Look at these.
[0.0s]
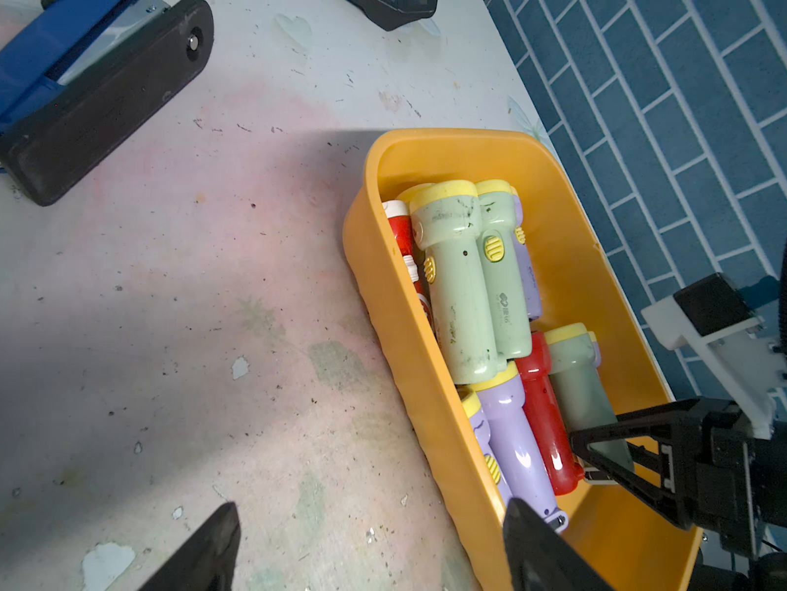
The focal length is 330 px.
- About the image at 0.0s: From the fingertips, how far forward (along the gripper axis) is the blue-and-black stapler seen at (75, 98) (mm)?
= 125
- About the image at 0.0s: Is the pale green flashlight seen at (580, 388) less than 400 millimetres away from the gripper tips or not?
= Yes.
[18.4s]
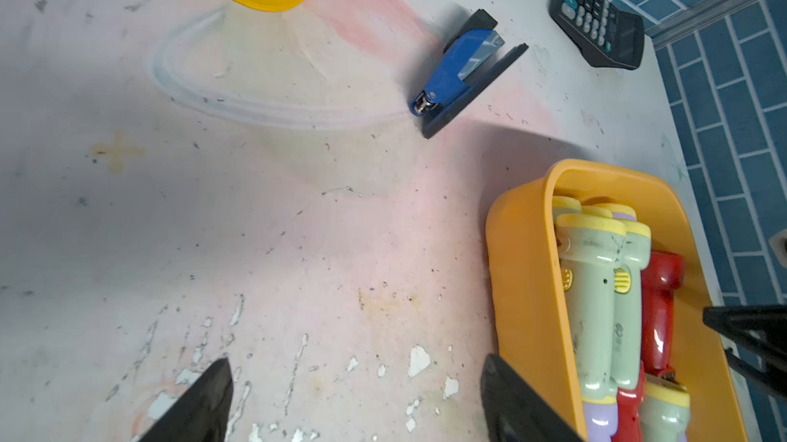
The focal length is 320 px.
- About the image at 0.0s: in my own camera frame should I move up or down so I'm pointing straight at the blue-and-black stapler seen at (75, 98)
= up
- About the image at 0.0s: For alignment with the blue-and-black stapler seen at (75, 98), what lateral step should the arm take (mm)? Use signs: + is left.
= 143
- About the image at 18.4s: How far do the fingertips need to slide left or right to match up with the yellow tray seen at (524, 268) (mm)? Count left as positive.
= -125
